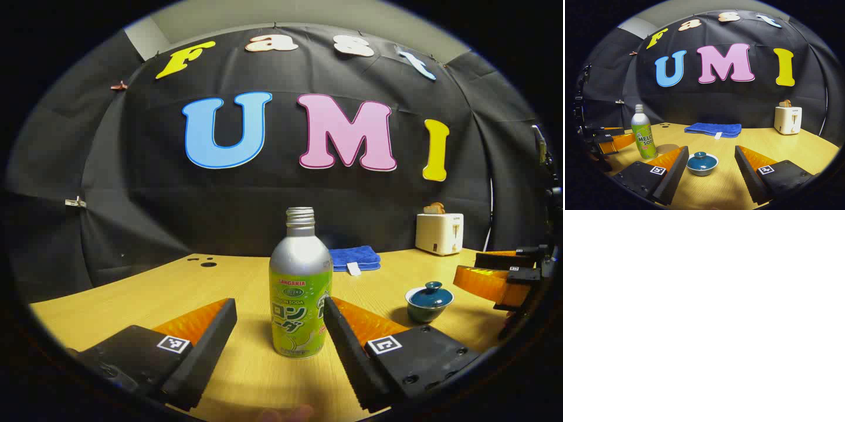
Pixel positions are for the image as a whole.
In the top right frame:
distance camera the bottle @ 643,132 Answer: 210 mm
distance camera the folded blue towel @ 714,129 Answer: 597 mm
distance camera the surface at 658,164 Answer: 80 mm
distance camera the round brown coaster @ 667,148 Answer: 336 mm
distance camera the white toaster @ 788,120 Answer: 323 mm
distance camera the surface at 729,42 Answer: 528 mm
